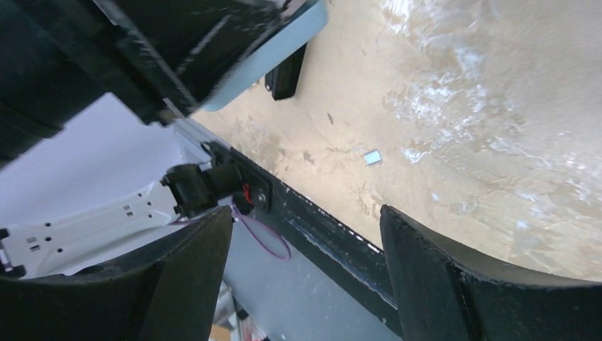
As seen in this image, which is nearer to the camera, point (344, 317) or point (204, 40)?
point (204, 40)

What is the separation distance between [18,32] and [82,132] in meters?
0.63

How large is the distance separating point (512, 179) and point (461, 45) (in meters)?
0.12

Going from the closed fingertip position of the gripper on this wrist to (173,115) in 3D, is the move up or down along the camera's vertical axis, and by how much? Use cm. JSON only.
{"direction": "up", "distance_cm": 5.6}

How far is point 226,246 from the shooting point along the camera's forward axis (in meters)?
0.14

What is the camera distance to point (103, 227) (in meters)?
0.41

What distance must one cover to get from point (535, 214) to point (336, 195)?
8.85 inches

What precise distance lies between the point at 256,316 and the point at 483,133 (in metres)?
0.75

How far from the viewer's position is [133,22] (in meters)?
0.13

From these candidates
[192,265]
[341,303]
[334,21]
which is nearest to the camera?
[192,265]

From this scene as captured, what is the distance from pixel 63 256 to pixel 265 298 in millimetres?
445

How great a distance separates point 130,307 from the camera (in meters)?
0.07

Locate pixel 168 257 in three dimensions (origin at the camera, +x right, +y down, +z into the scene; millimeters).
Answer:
(-38, 23, 84)

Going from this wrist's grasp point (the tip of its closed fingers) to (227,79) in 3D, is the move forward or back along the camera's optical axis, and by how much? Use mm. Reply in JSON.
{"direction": "forward", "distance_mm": 25}

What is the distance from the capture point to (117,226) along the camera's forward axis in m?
0.42

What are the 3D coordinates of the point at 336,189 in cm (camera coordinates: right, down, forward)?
(4.0, 2.0, 41.6)

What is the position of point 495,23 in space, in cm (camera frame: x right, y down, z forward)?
(13.8, -11.0, 22.3)

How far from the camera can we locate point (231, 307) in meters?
0.90

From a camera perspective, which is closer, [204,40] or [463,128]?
[204,40]

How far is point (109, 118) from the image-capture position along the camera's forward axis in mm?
666

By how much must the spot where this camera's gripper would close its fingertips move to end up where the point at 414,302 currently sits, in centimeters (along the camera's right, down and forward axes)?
(3.8, 1.6, -4.7)

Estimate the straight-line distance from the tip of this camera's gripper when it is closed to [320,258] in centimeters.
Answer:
35.7

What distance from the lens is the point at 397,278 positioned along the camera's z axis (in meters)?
0.12

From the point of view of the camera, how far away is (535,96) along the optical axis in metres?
0.22

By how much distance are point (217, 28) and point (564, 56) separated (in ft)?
0.72

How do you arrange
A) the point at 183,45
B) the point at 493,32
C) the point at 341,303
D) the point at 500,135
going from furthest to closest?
1. the point at 341,303
2. the point at 500,135
3. the point at 493,32
4. the point at 183,45

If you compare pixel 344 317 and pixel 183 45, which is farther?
pixel 344 317
